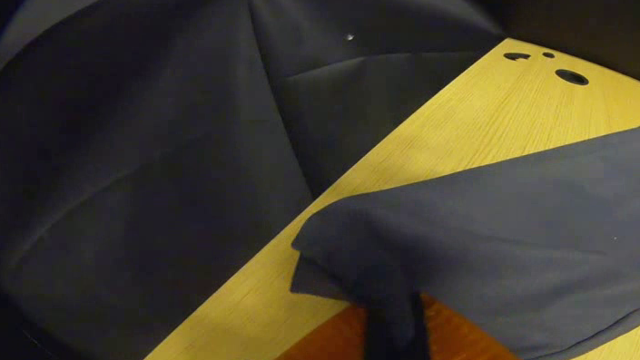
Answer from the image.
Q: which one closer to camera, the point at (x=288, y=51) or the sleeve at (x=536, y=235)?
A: The sleeve at (x=536, y=235).
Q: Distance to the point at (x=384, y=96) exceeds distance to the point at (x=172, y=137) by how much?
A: ~3.4 inches.
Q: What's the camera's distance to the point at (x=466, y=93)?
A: ~11.4 inches.
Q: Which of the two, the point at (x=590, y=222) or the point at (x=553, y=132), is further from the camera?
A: The point at (x=553, y=132).
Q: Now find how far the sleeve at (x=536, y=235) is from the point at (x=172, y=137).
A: ~19.6 inches.
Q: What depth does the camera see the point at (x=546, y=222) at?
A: ~5.5 inches.
